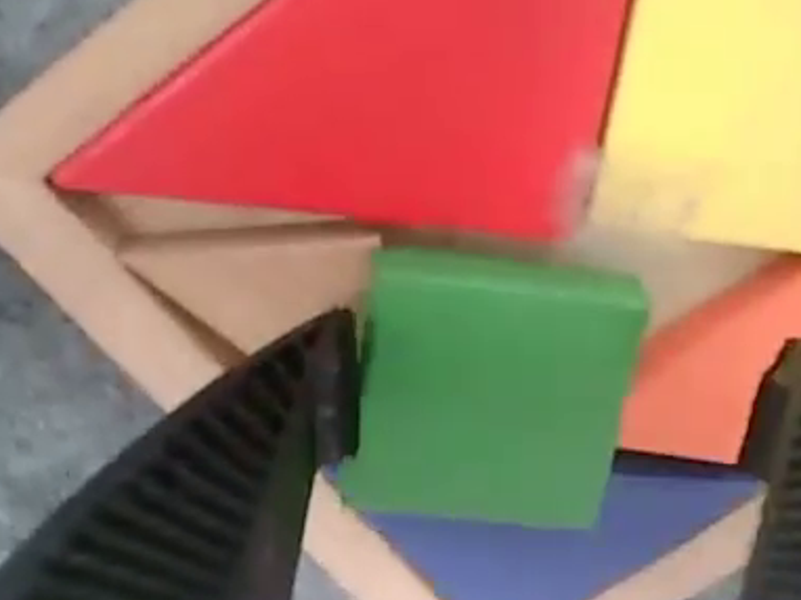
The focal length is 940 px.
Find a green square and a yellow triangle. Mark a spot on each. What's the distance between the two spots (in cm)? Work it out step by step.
Green square: at (498, 361), depth ~ 12.1 cm
Yellow triangle: at (795, 112), depth ~ 12.4 cm
Offset in the image plane ~ 5.1 cm
Depth offset = 12.4 - 12.1 = 0.3 cm
Distance = sqrt(offset in the image plane**2 + depth offset**2) = sqrt(5.1**2 + 0.3**2) = 5.1 cm
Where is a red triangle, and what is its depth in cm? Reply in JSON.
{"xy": [418, 80], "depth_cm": 11.8}
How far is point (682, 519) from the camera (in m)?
0.141
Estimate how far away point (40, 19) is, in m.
0.119
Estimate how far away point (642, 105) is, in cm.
12.2
